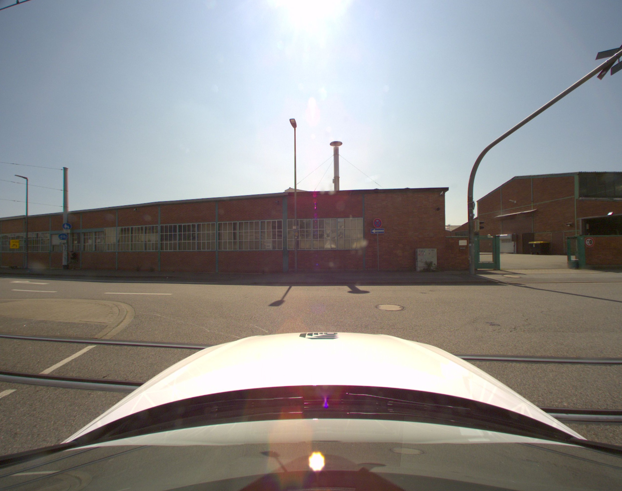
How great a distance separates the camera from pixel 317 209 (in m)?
15.1

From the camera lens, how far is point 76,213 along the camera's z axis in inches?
839

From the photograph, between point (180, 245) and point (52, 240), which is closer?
point (180, 245)

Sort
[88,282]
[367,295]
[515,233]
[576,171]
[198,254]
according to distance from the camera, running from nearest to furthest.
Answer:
[367,295], [88,282], [198,254], [576,171], [515,233]

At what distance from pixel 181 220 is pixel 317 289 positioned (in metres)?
12.9

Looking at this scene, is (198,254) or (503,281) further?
(198,254)

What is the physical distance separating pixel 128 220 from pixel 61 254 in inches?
389

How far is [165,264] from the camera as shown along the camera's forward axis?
57.2ft

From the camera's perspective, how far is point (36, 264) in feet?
77.8

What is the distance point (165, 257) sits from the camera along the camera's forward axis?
17.4 metres

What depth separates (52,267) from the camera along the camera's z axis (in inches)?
893

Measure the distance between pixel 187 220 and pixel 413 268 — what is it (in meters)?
15.9

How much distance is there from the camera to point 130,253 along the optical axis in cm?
1869

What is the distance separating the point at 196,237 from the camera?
16.8 meters

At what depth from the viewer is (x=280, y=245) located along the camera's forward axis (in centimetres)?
1758

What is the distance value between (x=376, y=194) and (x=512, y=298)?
30.3 feet

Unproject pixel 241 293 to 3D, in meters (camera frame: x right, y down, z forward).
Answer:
(-2.78, 1.83, 8.70)

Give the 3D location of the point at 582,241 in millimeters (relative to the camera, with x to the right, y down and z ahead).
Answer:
(16413, -137, 14300)

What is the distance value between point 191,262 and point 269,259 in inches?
243

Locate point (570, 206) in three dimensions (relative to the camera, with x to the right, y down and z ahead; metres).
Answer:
(23.33, -3.43, 21.30)

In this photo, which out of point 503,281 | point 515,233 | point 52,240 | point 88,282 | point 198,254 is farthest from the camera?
point 515,233

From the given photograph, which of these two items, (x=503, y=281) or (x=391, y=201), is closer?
(x=503, y=281)

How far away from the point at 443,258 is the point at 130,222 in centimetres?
2335
